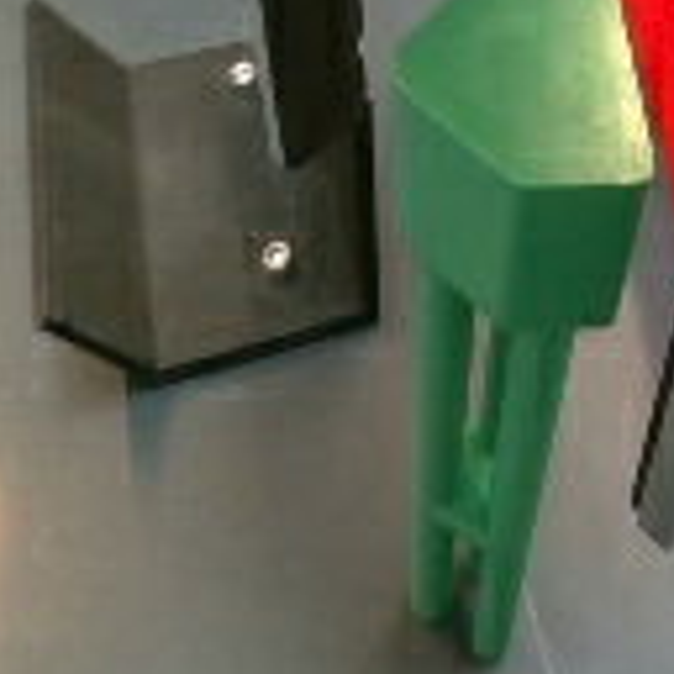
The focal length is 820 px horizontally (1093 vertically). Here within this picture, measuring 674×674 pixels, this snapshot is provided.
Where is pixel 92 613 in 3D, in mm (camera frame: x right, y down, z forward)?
(-72, 62, 250)

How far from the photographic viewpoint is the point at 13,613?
0.829 ft

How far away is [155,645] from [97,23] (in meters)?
0.222

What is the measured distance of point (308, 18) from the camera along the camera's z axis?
160mm

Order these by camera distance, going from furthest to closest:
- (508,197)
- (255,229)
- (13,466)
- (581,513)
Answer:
1. (255,229)
2. (13,466)
3. (581,513)
4. (508,197)

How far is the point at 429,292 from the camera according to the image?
161mm

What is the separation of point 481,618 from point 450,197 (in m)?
0.115

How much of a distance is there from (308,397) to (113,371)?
0.067 metres

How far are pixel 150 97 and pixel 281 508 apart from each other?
0.149 m

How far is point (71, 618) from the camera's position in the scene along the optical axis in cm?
25.0

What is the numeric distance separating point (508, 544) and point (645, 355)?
11.5cm

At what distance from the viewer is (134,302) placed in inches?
11.41

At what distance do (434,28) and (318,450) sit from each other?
0.149 m

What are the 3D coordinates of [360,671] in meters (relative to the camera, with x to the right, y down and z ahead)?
(0.007, 0.073, 0.235)

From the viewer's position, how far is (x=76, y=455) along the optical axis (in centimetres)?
27.7

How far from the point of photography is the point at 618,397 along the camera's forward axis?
0.271 m

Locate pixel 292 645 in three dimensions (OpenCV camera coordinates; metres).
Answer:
(-0.013, 0.068, 0.240)

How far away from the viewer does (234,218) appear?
0.311 metres

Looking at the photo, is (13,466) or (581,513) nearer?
(581,513)

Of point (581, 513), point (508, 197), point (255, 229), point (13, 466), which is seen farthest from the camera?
point (255, 229)

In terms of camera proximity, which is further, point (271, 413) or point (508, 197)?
point (271, 413)

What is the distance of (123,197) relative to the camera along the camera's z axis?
31.2 cm
